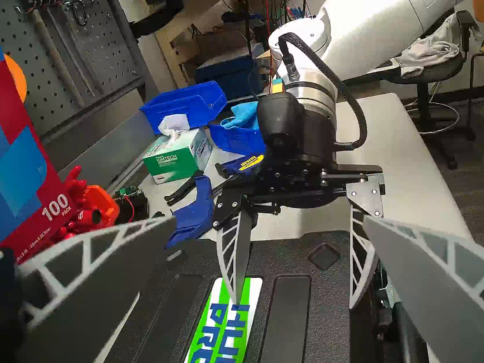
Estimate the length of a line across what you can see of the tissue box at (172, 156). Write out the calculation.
Actual size ≈ 16.2 cm
Edge pixels: (143, 163), (211, 148)
Size in the image = √((211 − 143)² + (163 − 148)²) = 70 px
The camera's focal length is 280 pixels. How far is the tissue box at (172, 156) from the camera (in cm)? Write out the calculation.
Depth = focal length × actual size ÷ size in the image = 280 × 16.2 ÷ 70 = 64.8 cm
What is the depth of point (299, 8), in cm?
203.6
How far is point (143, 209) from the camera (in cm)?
54.7
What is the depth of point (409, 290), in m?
0.08
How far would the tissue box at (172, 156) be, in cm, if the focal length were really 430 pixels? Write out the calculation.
Depth = focal length × actual size ÷ size in the image = 430 × 16.2 ÷ 70 = 99.5 cm
